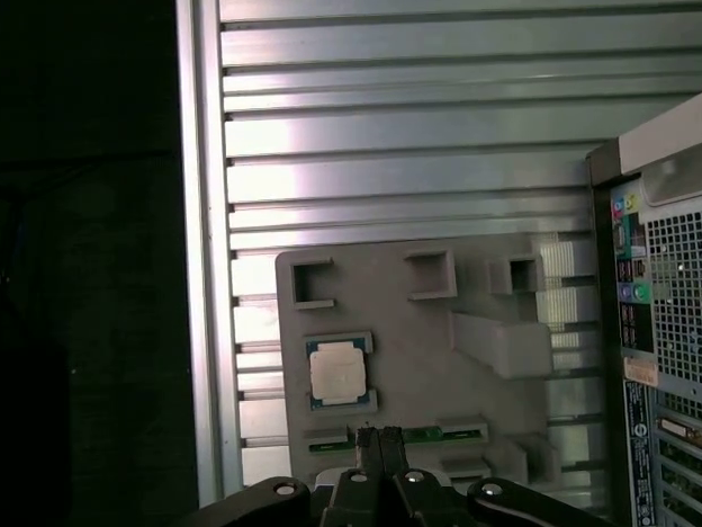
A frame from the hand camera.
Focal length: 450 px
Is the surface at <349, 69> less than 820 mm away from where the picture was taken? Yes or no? Yes.
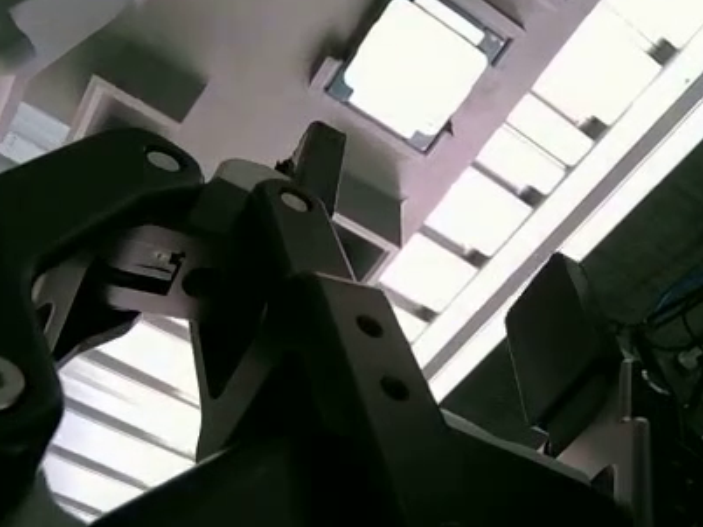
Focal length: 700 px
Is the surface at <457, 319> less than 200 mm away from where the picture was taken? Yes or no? No.
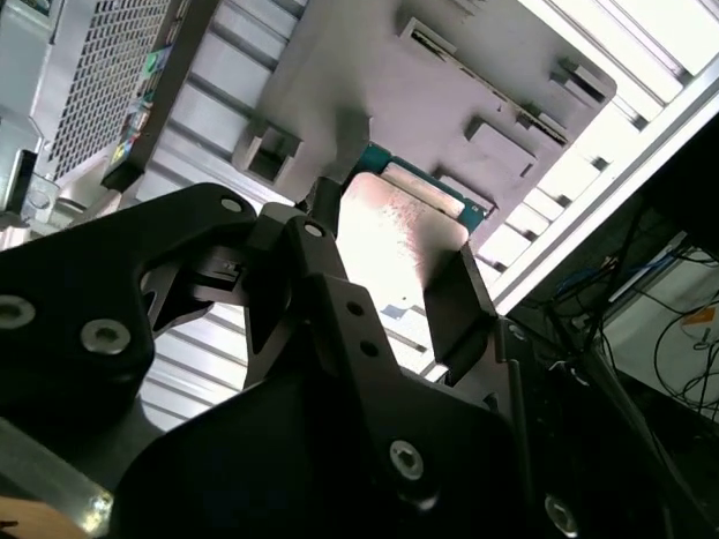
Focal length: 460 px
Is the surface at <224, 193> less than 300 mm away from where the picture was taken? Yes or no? Yes.
